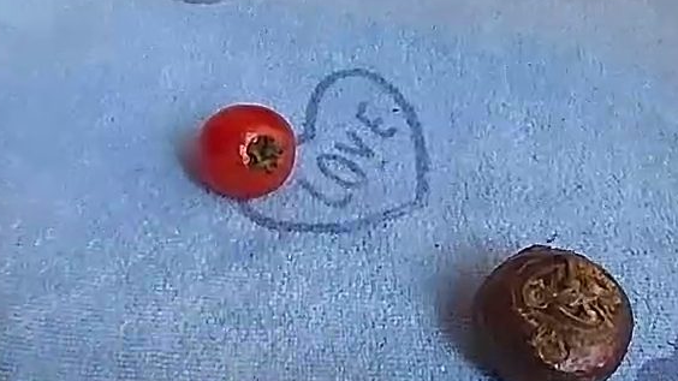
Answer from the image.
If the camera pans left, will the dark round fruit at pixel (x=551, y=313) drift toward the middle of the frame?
No.
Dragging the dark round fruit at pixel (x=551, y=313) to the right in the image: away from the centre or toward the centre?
Away from the centre.
